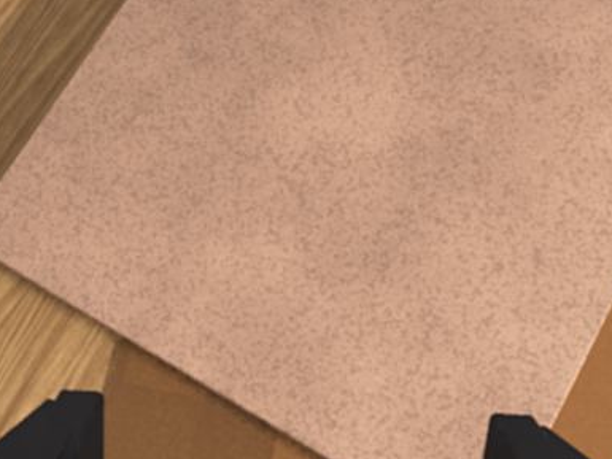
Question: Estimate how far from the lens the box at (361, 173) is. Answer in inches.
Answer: 12.6 in.

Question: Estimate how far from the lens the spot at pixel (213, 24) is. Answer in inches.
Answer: 13.6 in.

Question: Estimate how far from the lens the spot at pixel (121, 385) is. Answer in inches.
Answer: 13.1 in.

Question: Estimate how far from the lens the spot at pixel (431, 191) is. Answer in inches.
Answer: 12.4 in.

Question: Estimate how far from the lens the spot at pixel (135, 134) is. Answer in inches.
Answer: 13.0 in.

